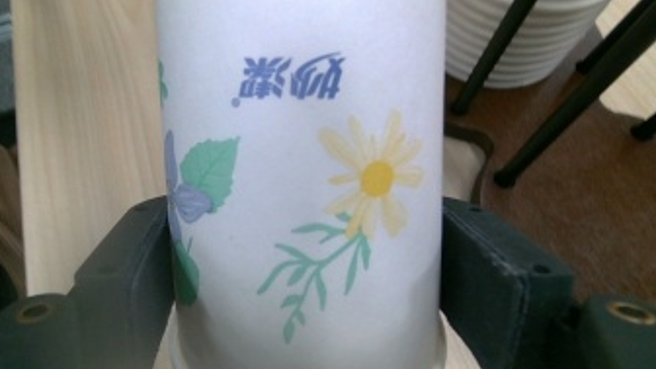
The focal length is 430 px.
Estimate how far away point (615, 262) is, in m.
0.156
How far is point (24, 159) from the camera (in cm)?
20.4
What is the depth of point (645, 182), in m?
0.168
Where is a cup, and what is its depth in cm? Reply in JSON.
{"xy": [299, 47], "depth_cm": 5.4}
